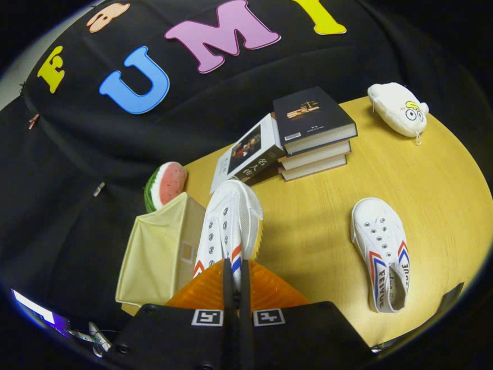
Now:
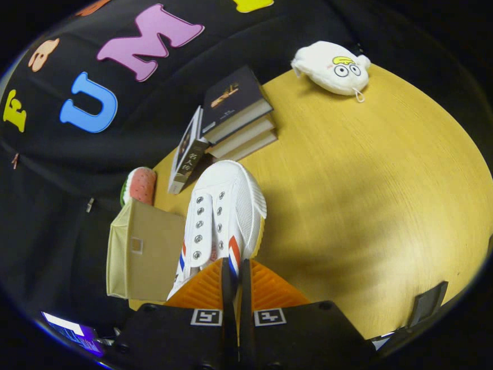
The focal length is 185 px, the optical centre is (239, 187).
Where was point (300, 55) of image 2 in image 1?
[375, 91]
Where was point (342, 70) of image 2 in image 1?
[411, 114]
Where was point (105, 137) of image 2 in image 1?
[141, 121]
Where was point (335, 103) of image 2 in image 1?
[397, 142]
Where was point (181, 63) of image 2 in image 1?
[247, 66]
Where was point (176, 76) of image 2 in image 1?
[237, 78]
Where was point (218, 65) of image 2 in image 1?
[283, 79]
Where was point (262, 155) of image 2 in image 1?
[330, 175]
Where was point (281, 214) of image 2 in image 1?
[350, 234]
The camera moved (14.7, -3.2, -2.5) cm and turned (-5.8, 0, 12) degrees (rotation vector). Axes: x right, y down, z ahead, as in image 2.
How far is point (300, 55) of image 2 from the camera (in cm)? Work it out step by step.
Match in image 1: (375, 91)
Lens distortion: too large to triangulate
Depth by eye ~ 30.8 cm
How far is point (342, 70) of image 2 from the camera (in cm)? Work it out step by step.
Match in image 1: (411, 114)
Lens distortion: too large to triangulate
Depth by eye ~ 25.5 cm
